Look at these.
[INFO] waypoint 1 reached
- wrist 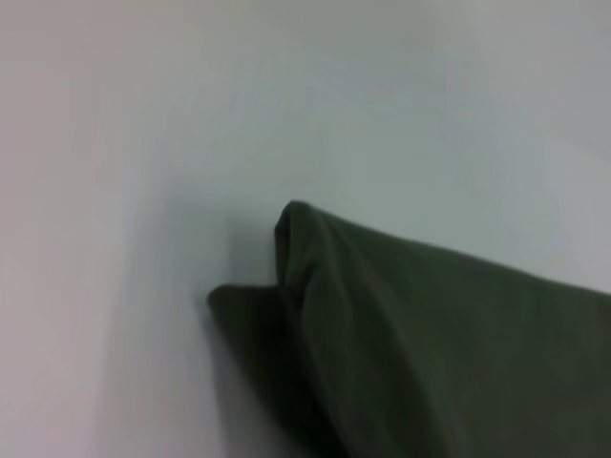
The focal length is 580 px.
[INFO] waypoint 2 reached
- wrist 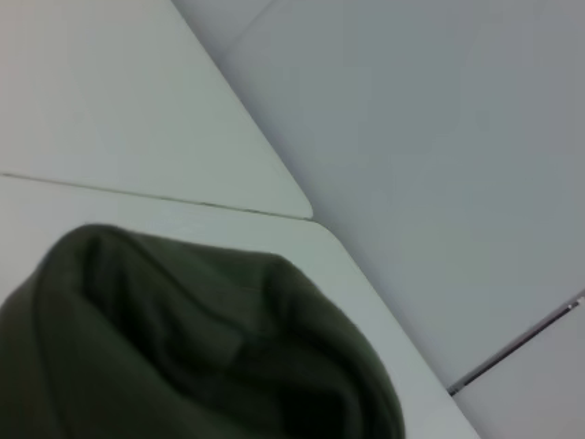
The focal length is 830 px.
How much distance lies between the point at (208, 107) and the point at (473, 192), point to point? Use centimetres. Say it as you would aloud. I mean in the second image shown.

Twenty-three centimetres.

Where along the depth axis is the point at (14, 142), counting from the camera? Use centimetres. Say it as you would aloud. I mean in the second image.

Forty-four centimetres.

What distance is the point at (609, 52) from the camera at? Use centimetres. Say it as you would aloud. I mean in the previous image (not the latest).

Eighty-two centimetres.

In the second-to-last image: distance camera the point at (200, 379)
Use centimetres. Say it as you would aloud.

Twenty-one centimetres.

